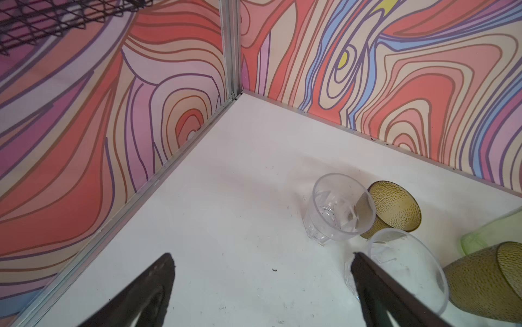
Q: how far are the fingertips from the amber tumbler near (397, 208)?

Around 29.9 cm, I'd say.

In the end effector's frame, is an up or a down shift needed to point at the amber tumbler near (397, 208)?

It's down in the gripper's frame.

